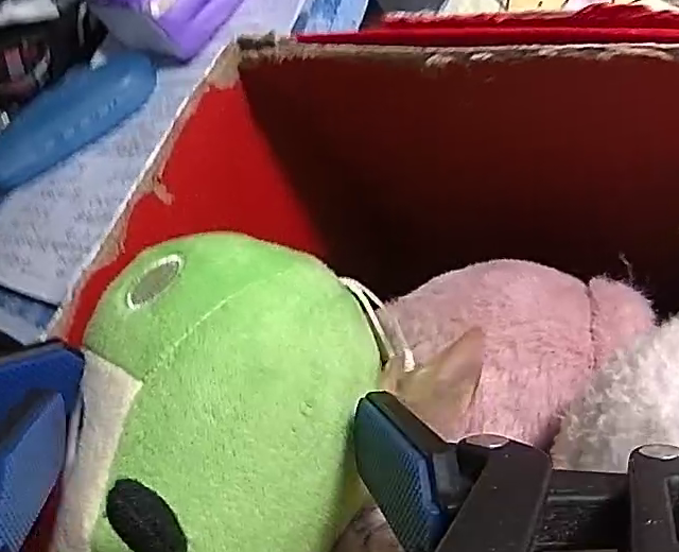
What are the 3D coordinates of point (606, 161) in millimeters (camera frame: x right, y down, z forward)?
(62, -25, 174)

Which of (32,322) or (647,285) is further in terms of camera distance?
(32,322)

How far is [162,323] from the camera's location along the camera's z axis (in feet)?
0.511

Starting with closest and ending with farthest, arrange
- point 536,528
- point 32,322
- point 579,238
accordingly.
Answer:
point 536,528 → point 579,238 → point 32,322

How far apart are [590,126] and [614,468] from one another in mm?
79

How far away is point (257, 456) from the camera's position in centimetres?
15.1

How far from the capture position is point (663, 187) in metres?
0.171

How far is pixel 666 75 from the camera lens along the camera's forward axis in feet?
0.475

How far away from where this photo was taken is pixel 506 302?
170 millimetres

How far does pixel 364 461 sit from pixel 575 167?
0.089m

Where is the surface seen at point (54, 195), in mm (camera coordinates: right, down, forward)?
(-189, -53, 503)

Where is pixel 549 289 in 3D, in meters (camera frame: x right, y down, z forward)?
(0.047, 0.003, 0.172)

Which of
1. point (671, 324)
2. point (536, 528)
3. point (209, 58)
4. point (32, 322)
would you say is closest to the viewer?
point (536, 528)

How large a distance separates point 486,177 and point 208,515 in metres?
0.108

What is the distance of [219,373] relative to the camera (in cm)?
15.1

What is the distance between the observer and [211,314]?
15.4 centimetres

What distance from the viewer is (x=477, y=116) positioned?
18.3 centimetres

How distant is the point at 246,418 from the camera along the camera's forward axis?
151 mm

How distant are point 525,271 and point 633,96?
46mm

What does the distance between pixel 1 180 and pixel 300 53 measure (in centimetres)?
40.2

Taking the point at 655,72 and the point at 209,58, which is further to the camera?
the point at 209,58

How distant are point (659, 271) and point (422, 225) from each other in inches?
2.84

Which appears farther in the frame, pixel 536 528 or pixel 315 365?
pixel 315 365
